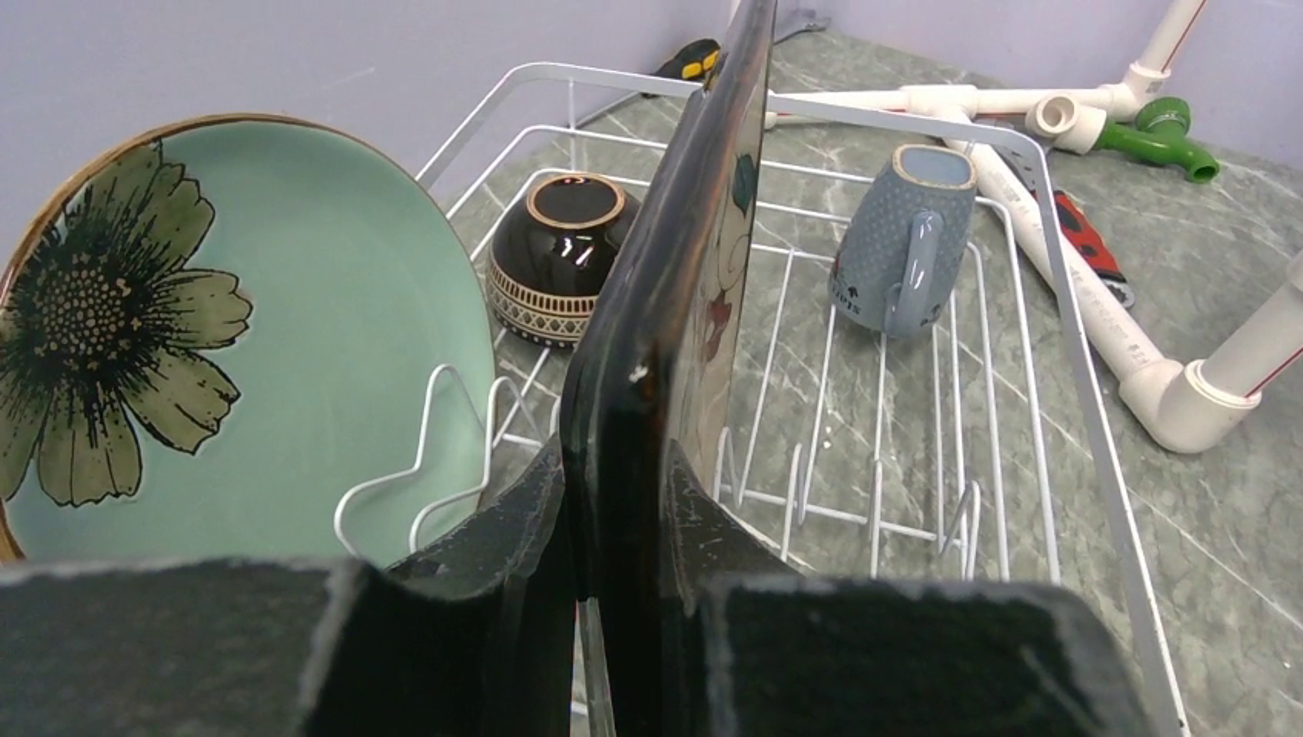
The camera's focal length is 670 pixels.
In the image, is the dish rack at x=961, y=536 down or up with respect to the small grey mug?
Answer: down
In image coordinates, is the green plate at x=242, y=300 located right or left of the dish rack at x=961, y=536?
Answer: left
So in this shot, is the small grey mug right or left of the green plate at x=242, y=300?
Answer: right
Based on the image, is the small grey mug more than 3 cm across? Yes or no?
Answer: yes
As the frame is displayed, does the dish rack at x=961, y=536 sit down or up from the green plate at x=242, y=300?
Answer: down
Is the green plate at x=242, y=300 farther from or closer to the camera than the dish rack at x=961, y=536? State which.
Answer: closer
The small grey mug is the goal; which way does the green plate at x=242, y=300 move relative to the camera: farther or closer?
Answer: farther
